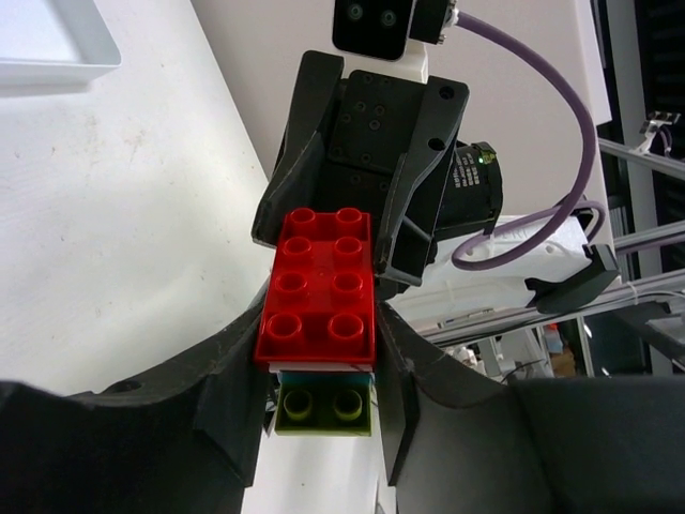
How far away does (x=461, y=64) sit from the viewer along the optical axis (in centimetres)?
68.3

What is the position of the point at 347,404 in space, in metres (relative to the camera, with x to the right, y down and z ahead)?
(0.001, 0.044, 0.131)

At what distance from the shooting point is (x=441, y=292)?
1.537ft

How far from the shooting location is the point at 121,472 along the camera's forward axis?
0.05m

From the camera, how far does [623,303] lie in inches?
28.38

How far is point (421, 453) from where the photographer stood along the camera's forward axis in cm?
6.0

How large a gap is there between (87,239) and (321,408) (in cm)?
28.4

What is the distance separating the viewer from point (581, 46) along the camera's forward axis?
66.2 centimetres

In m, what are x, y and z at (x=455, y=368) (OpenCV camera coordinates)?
(0.023, 0.022, 0.085)

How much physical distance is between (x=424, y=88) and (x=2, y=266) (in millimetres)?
275

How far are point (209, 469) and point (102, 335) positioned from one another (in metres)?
0.29

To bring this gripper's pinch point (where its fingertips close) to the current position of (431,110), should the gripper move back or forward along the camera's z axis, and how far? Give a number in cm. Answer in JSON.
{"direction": "forward", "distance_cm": 4.7}

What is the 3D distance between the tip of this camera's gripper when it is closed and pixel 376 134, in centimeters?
10.8

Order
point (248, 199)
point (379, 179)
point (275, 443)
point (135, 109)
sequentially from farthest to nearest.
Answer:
point (248, 199) → point (275, 443) → point (135, 109) → point (379, 179)

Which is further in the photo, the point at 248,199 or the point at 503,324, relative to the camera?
the point at 503,324

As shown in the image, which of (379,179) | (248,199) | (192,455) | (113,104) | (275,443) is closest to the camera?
(192,455)

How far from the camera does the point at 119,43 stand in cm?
43.4

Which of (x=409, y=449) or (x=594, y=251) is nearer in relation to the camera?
(x=409, y=449)

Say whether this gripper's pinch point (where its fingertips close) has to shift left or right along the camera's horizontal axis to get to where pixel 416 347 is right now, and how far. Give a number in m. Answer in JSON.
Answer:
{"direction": "right", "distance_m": 0.023}

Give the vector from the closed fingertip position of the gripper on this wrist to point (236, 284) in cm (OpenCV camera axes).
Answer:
(-13.0, 1.0, 37.5)

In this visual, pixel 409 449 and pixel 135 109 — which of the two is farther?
pixel 135 109

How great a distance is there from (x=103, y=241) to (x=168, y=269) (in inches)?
3.05

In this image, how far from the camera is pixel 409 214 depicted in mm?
203

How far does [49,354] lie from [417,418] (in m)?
0.29

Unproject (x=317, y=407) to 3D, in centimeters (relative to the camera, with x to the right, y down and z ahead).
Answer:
(-0.9, 4.5, 13.1)

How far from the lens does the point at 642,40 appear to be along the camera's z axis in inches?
133.80

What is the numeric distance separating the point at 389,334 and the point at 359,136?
0.14 meters
